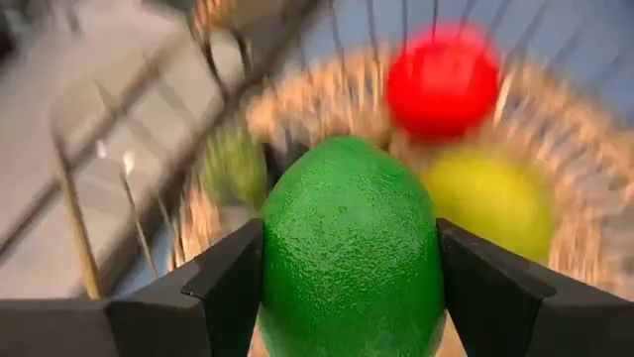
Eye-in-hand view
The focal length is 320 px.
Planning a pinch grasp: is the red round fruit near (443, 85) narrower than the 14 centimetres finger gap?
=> Yes.
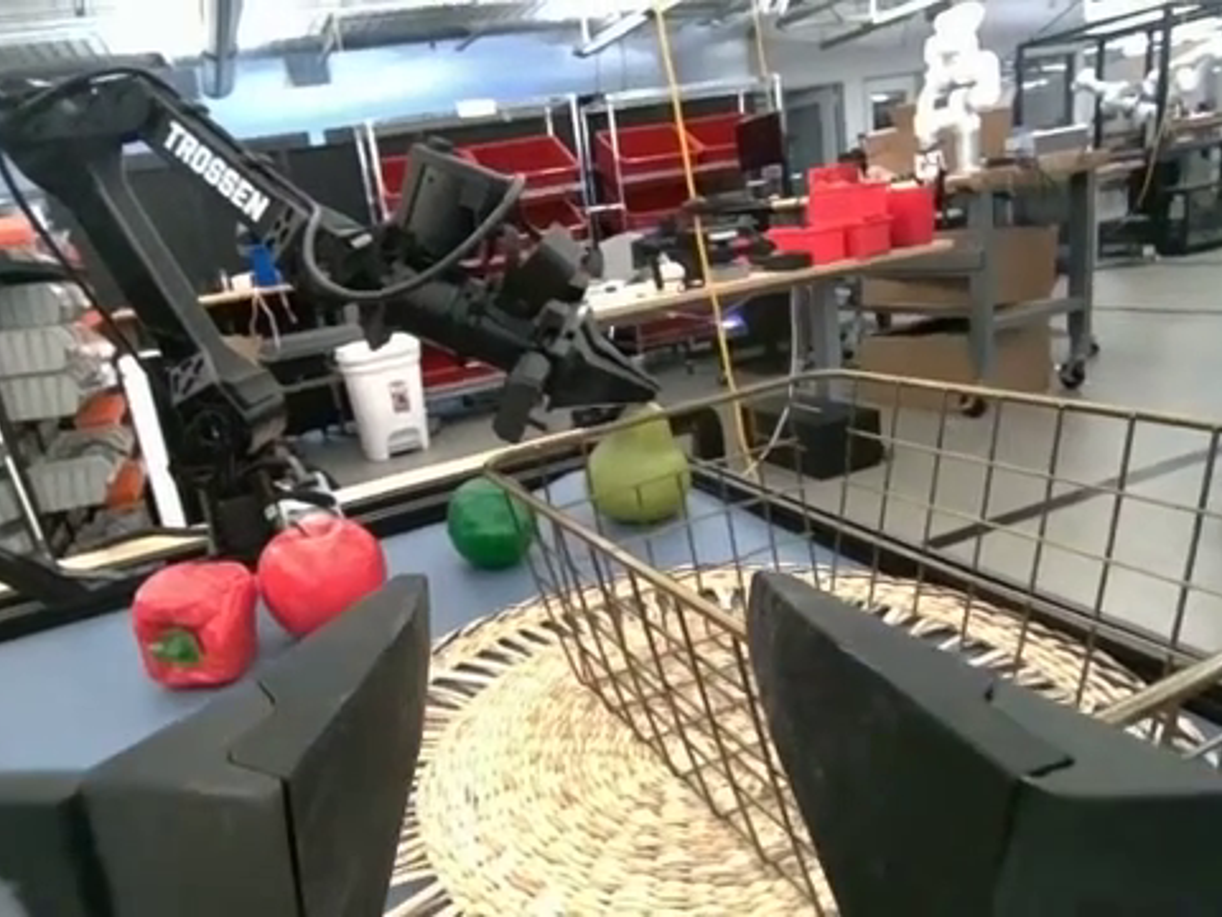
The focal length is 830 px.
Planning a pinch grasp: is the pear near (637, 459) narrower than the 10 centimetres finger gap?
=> Yes.
